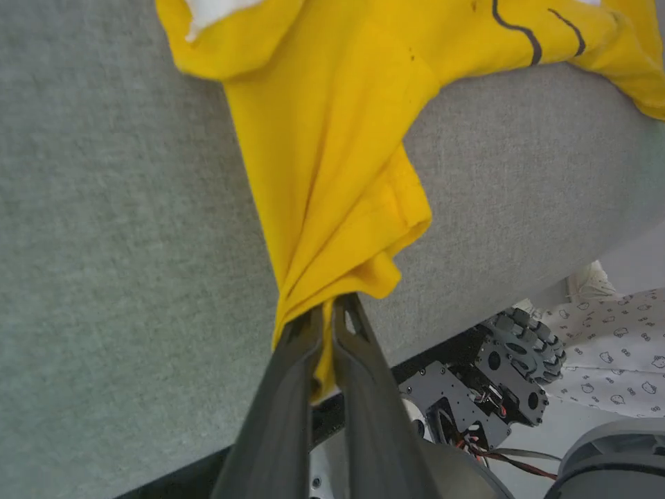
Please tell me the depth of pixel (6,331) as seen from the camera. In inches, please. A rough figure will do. 3 in
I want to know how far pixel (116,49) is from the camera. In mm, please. 90 mm
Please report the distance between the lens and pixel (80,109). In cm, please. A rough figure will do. 9 cm
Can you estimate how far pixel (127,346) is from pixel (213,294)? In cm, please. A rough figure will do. 3 cm
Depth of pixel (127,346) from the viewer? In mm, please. 102 mm
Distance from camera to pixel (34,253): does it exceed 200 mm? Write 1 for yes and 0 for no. 0
